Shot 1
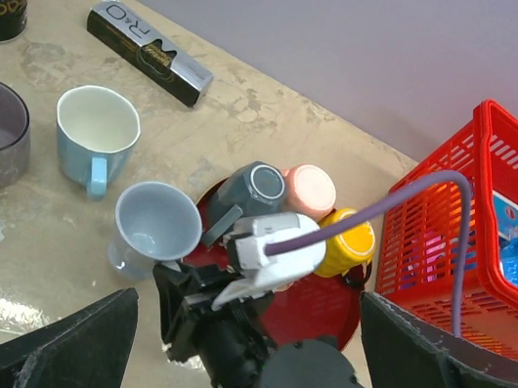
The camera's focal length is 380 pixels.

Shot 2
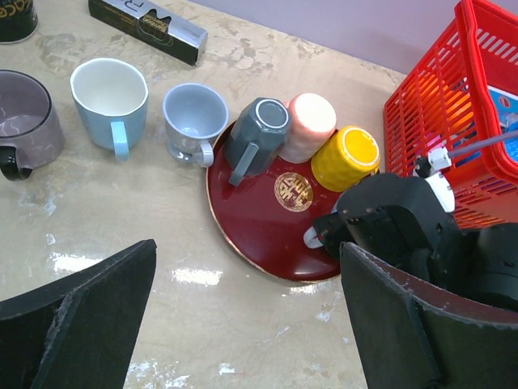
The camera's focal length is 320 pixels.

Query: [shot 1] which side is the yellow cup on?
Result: right
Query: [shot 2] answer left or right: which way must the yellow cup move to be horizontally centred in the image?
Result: left
